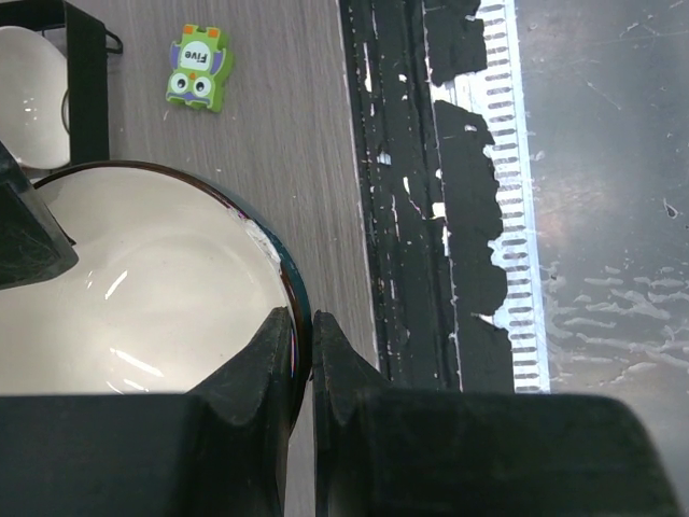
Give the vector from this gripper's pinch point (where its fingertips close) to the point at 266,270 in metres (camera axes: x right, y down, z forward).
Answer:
(-0.012, -0.015, 0.008)

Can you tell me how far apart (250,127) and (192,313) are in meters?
0.286

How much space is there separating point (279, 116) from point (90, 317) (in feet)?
0.954

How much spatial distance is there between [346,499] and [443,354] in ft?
1.234

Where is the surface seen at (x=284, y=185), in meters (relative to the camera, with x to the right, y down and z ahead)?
(-0.055, -0.066, 0.419)

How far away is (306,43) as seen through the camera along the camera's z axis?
1.333 feet

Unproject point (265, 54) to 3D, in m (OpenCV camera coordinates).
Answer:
(-0.071, -0.183, 0.413)

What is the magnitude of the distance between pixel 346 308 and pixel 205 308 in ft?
0.826

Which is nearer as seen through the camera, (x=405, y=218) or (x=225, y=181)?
(x=405, y=218)

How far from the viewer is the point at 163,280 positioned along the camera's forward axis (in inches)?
6.68

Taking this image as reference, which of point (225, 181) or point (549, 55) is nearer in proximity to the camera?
point (549, 55)

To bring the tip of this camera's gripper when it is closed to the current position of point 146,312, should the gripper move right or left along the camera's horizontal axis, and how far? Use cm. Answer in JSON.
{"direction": "left", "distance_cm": 6.1}

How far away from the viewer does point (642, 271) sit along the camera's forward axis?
0.372 meters

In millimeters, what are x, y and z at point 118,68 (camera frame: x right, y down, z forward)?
(-221, -187, 438)

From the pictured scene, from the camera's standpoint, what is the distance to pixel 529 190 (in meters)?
0.382

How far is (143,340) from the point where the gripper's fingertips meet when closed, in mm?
70

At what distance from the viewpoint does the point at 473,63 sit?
14.98 inches

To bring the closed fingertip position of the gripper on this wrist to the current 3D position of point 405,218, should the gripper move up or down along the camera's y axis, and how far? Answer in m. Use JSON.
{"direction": "up", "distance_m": 0.053}

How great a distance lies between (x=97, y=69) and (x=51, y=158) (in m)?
0.091

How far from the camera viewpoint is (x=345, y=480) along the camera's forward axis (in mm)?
43

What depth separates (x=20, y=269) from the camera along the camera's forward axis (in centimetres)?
13.3

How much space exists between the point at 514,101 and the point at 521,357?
205 millimetres

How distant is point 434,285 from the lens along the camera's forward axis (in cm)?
40.1

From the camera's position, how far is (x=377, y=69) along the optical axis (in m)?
0.397
